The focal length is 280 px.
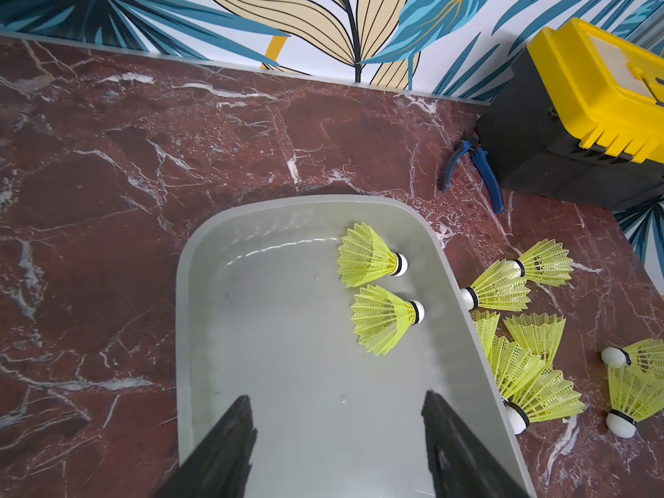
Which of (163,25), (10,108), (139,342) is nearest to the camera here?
(139,342)

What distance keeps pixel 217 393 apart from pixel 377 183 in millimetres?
303

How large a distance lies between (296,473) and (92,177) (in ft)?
1.078

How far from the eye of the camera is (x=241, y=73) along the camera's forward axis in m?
0.399

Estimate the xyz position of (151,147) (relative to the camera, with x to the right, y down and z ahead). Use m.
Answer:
(-0.202, -0.107, 0.316)

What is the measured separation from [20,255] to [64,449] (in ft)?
0.509

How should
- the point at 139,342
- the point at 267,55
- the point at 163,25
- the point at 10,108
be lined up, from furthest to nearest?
the point at 267,55, the point at 163,25, the point at 10,108, the point at 139,342

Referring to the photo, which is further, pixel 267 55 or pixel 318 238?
pixel 267 55

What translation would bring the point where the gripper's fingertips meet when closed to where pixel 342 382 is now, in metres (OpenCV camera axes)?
(0.008, 0.074, 0.183)

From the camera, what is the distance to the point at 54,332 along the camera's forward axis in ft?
0.762

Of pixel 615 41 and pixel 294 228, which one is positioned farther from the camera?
pixel 615 41

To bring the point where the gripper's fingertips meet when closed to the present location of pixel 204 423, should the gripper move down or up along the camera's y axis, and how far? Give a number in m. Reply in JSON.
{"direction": "down", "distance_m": 0.078}

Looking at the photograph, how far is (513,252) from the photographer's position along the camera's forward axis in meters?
0.426

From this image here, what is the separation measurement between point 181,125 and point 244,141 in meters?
0.073

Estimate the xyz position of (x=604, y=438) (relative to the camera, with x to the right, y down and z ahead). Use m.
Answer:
(0.347, 0.227, 0.347)

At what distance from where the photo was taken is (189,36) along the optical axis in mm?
380

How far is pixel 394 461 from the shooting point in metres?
0.265

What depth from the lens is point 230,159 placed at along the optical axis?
0.340m

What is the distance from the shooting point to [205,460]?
6.8cm

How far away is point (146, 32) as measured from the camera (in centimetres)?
36.7

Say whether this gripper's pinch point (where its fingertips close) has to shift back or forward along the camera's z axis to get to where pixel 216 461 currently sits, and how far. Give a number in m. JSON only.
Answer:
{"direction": "back", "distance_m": 0.026}

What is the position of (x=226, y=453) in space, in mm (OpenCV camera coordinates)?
(-28, 51, 74)

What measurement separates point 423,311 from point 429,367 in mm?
58

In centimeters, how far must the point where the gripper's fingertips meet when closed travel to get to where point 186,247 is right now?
18.4

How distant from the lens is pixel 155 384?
0.781 feet

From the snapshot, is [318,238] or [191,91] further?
[191,91]

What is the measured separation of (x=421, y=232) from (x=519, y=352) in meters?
0.159
